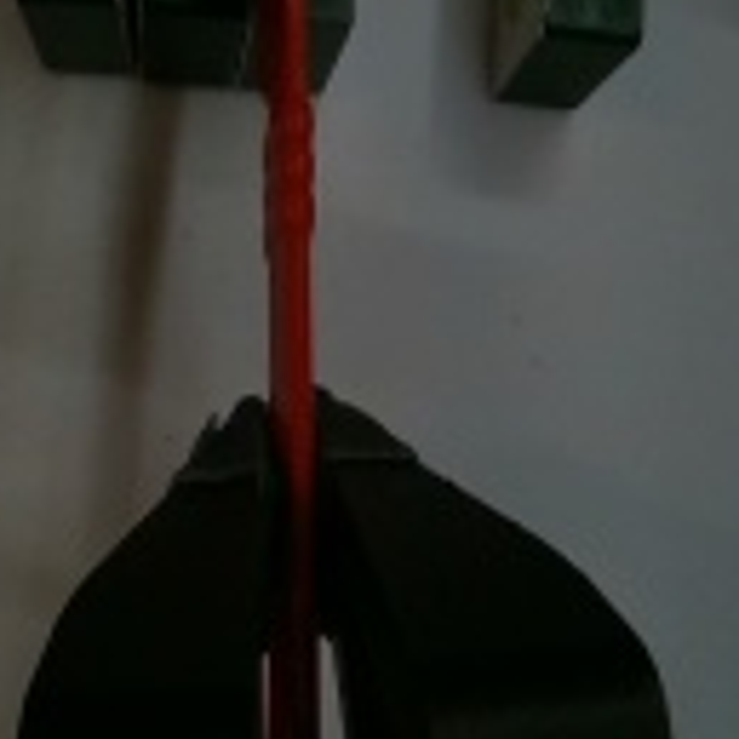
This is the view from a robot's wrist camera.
Query: From the camera, how far is the spot at pixel <592, 535>? Use inches. No need to be exact. Just the number.
Result: 9
Query: From where this photo was taken, how far away is the spot at pixel <558, 455>? Use inches. No need to be exact. Just the number.
Result: 9
Query: Give the depth of the spot at pixel <730, 581> relative to the camera. Use inches. No need to be exact. Just the number.
Result: 9
Query: Estimate the camera's range to the spot at pixel <587, 547>. Use inches. No need to be exact. Just the number.
Result: 9
